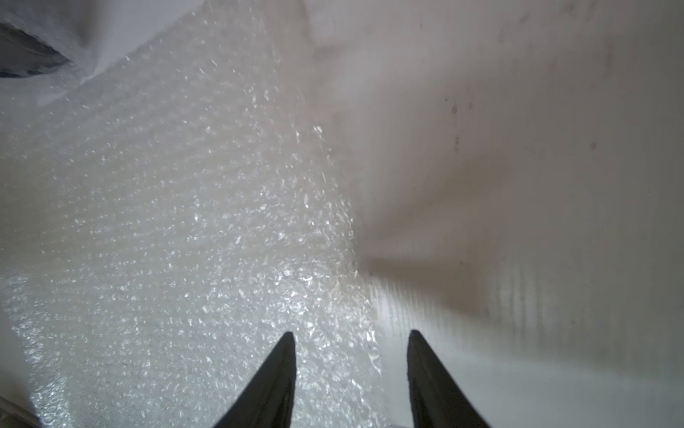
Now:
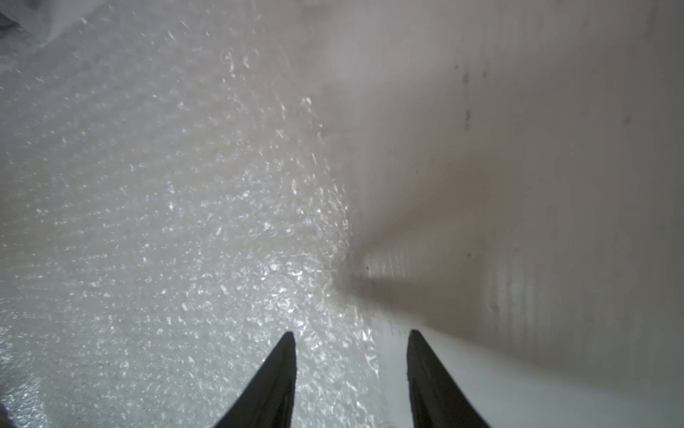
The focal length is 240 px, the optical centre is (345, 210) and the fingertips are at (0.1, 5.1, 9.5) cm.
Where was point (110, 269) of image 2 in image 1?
[138, 274]
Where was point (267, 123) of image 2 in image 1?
[283, 146]
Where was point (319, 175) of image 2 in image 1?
[327, 191]
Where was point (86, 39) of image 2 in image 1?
[128, 73]
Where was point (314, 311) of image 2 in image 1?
[322, 314]
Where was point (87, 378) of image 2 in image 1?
[111, 377]
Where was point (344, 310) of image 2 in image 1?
[350, 313]
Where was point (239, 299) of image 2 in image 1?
[255, 302]
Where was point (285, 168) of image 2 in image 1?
[298, 185]
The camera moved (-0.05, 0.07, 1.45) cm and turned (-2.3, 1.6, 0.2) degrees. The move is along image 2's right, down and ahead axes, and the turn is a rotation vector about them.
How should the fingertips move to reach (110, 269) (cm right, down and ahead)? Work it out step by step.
Match in image 1: (138, 274)
Lens distortion: small
Corrected for the turn = (138, 274) rotated by (2.3, -1.6, -0.2) degrees = (128, 266)
Parallax in x = 128 − 110 = 18 px
Pixels from centre = 128 − 345 = -217 px
Depth = (focal length × move right − pixels from centre × move ahead) / parallax = (240 × (-0.05) − (-217) × 1.45) / 18 = (-12 − (-314.65)) / 18 = 302.65 / 18 = 16.8 cm
Right of the camera ≈ -16.5 cm
Down from the camera ≈ 3.9 cm
Offset = (right, down, depth) − fingertips = (-16.5, 3.9, 16.8) − (0.1, 5.1, 9.5) = (-16.6, -1.2, 7.3) cm
Is that point where the fingertips would close? no
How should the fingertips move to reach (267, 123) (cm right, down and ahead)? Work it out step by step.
Match in image 1: (283, 146)
Lens distortion: small
Corrected for the turn = (283, 146) rotated by (2.3, -1.6, -0.2) degrees = (275, 135)
Parallax in y = 135 − 123 = 12 px
Pixels from centre = 135 − 210 = -75 px
Depth = (focal length × move down − pixels from centre × move ahead) / parallax = (240 × 0.07 − (-75) × 1.45) / 12 = (16.8 − (-108.75)) / 12 = 125.55 / 12 = 10.5 cm
Right of the camera ≈ -3.4 cm
Down from the camera ≈ -3.6 cm
Offset = (right, down, depth) − fingertips = (-3.4, -3.6, 10.5) − (0.1, 5.1, 9.5) = (-3.5, -8.7, 1.0) cm
Is that point where the fingertips would close? no
